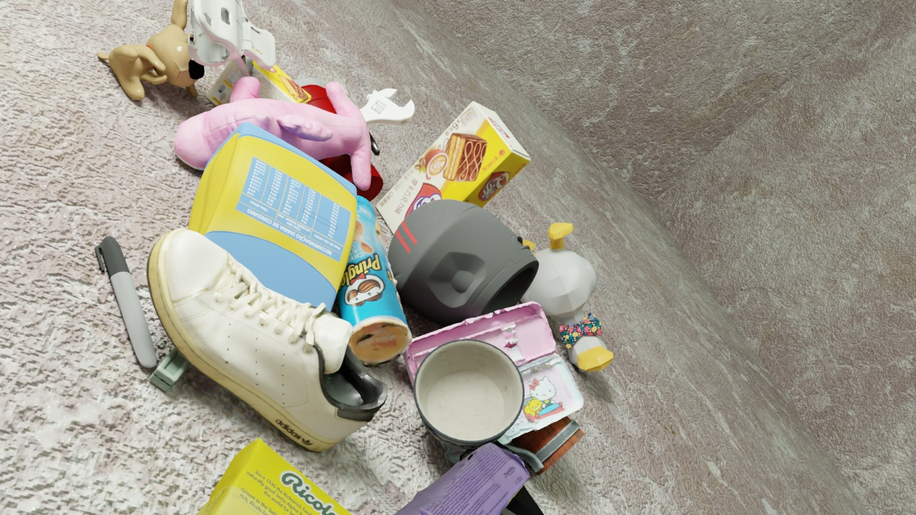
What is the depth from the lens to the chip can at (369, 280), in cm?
79.0
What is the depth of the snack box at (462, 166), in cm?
99.2
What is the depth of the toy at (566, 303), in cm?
117.0
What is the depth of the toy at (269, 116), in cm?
80.2
